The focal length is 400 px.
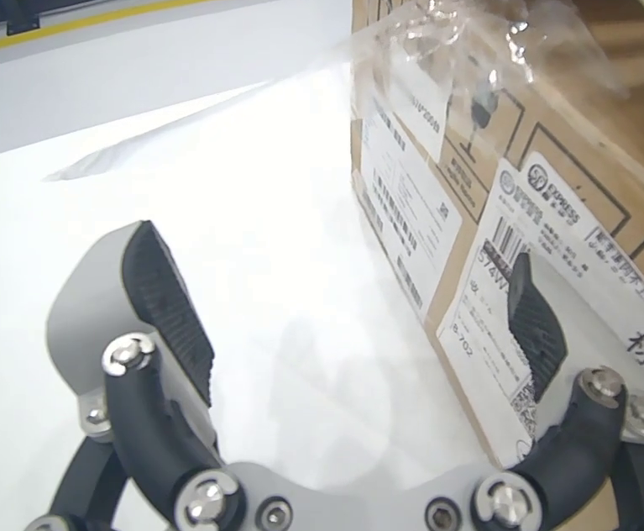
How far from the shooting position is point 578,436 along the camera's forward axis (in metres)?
0.069

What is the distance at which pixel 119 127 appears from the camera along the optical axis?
33.5 cm

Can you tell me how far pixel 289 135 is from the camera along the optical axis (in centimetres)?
32.4

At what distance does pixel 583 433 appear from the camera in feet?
0.228

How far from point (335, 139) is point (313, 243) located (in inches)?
4.03

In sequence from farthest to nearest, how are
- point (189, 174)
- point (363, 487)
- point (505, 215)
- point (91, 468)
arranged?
point (189, 174) > point (363, 487) > point (505, 215) > point (91, 468)

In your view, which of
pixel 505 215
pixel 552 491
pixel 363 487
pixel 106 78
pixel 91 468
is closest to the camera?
pixel 552 491

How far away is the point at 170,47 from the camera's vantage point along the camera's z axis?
5.476 ft

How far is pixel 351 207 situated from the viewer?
28.0 centimetres

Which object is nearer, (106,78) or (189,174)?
(189,174)

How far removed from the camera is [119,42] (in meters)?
1.701

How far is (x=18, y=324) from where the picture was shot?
0.802ft

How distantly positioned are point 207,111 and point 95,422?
1.010ft

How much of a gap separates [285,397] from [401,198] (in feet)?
0.387

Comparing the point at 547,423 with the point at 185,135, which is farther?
the point at 185,135

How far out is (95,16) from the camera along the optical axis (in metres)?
1.833

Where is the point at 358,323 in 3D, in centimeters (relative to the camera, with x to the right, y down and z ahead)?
(2.2, 3.3, 23.4)

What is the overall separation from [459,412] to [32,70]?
204.1 centimetres

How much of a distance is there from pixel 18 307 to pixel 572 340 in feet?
0.948

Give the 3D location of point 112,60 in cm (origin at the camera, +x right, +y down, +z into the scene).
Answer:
(-85.7, -83.6, 162.3)

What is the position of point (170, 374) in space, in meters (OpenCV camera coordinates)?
(-0.033, 0.023, 0.091)

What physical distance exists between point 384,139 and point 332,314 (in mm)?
105

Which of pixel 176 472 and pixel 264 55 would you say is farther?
pixel 264 55
